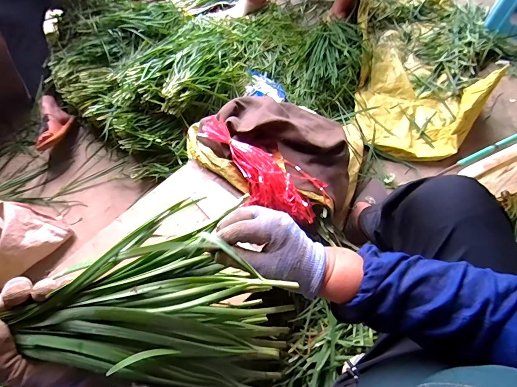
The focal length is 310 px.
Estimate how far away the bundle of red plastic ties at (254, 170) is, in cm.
71.9
